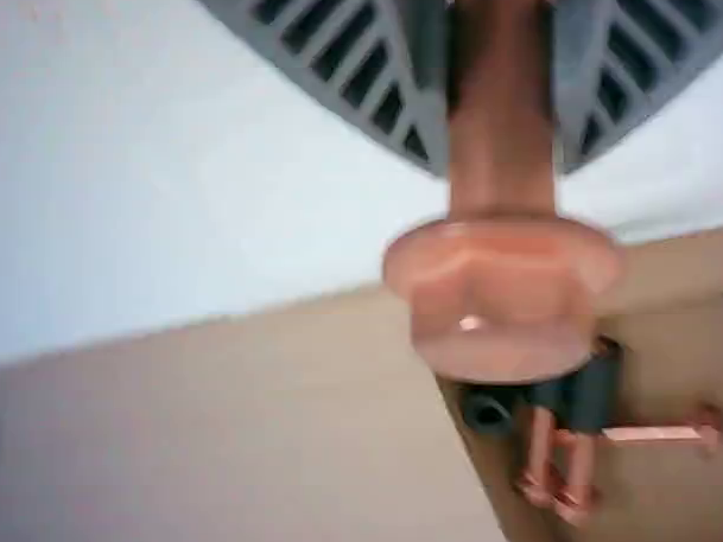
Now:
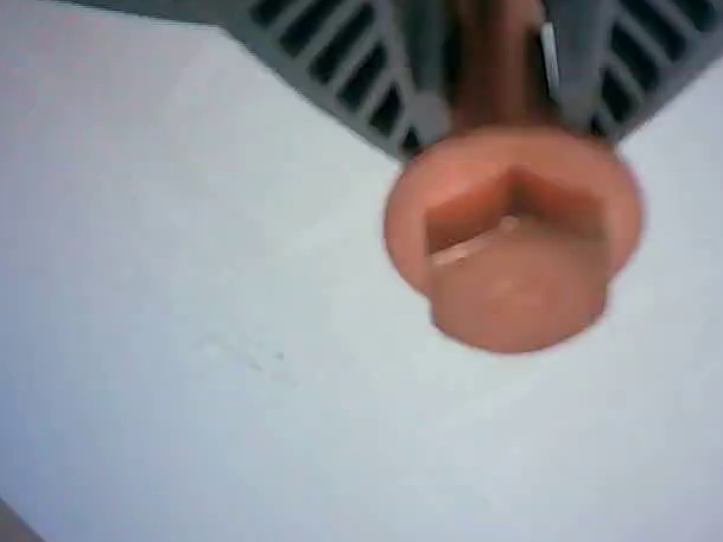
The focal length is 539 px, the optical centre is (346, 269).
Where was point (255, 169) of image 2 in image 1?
[380, 333]
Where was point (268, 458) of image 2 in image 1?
out of view
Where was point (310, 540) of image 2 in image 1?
out of view
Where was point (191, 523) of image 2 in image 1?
out of view
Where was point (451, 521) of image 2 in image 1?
out of view
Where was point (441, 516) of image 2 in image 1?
out of view
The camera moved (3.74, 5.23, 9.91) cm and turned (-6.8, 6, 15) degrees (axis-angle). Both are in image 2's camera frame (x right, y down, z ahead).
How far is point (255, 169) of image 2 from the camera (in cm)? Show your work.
Same point in image 1: (380, 333)
Lens distortion: small
Without the rotation = (380, 333) rotated by (6.8, -6, -15) degrees = (331, 266)
Shift in y = 266 − 169 = 97 px
Pixels from centre = 266 − 269 = -3 px
Depth = (focal length × move down − pixels from centre × move ahead) ÷ shift = (539 × 5.23 − (-3) × 9.91) ÷ 97 = (2818.97 − (-29.73)) ÷ 97 = 2848.7 ÷ 97 = 29.4 cm
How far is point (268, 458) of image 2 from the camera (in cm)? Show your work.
Same point in image 1: out of view, so can't triangulate
Depth by eye ≈ 23.2 cm
